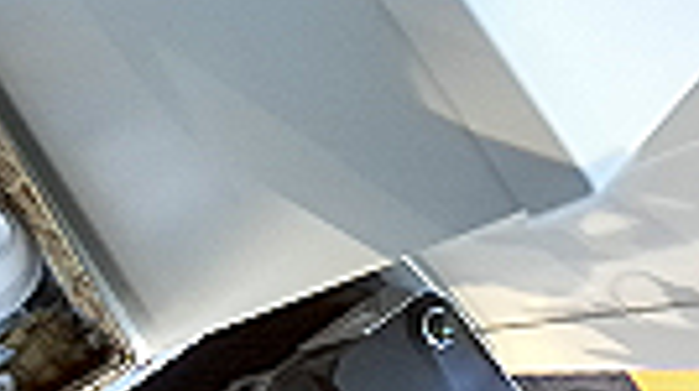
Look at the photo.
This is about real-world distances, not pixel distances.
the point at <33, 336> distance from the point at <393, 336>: 18 inches.
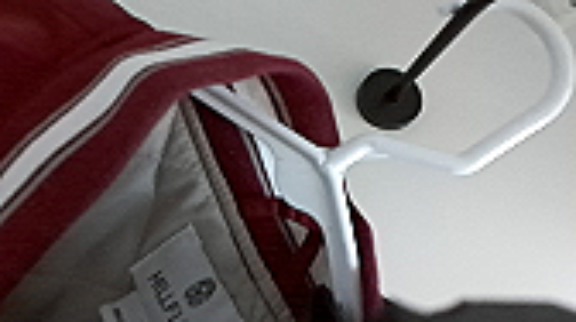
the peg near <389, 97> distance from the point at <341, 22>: 3 inches.
